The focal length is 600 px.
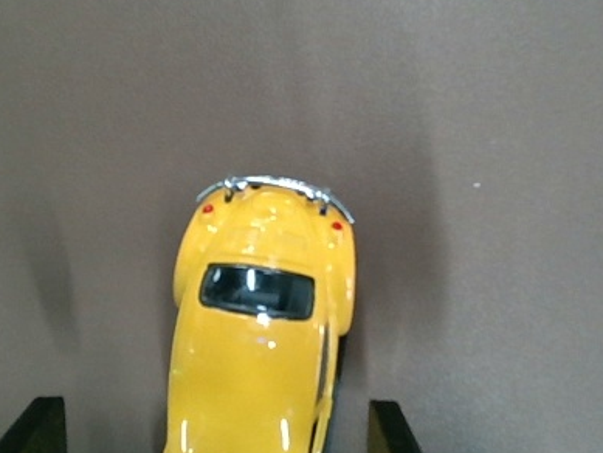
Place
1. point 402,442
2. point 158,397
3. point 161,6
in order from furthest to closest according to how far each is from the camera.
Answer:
point 158,397, point 161,6, point 402,442

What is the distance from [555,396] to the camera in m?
0.171

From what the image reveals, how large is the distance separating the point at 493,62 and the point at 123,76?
0.322 feet

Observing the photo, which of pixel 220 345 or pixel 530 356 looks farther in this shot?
pixel 530 356

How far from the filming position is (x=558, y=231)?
0.533ft

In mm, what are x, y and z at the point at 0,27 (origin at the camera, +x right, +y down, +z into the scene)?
(-84, -56, 159)

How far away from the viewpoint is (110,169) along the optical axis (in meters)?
0.166

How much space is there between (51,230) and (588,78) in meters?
0.151

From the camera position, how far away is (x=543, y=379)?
17.0 centimetres

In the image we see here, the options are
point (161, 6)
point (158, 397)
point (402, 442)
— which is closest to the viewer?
point (402, 442)

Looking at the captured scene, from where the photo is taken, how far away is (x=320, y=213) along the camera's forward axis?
0.152 meters

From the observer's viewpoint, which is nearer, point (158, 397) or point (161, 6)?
point (161, 6)

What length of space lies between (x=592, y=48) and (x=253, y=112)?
88 millimetres

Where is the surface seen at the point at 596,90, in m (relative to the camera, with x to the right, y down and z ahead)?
(0.074, -0.034, 0.155)

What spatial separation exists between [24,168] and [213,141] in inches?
2.21

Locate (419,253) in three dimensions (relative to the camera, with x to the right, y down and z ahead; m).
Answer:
(0.032, 0.007, 0.166)

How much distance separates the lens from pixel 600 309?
6.53 inches

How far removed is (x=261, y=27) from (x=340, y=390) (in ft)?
0.339

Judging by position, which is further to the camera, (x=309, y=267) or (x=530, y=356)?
(x=530, y=356)

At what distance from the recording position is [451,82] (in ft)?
0.514

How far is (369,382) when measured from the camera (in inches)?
6.82

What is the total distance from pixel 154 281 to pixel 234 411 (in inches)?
1.89

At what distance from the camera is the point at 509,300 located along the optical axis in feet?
0.547
